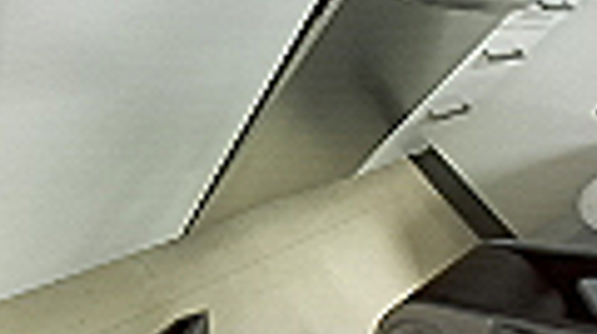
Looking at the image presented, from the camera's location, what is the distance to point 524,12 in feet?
3.71

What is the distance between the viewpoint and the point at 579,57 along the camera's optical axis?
4.595 feet

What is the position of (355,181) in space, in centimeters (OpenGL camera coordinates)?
(19.8, -5.1, -160.2)

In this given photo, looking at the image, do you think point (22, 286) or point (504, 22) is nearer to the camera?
point (22, 286)

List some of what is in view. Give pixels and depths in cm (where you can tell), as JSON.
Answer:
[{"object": "pale floor", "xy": [266, 266], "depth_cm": 118.9}, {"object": "white cabinet door", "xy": [106, 92]}]

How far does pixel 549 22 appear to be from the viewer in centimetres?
133.3

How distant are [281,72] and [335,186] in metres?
0.88

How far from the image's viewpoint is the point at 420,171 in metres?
1.84

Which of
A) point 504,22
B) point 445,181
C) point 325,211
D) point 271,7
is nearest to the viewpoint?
point 271,7

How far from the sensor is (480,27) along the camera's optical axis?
3.270 feet

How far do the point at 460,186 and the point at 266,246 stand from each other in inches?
34.36

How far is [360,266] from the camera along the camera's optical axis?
4.427ft

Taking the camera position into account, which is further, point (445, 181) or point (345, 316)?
point (445, 181)

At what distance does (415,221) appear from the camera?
63.46 inches

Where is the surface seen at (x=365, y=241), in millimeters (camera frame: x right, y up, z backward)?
(206, -230, -1431)

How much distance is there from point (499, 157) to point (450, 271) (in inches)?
50.30

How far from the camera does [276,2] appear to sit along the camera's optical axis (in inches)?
21.38

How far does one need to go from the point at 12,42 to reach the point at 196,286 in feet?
2.54
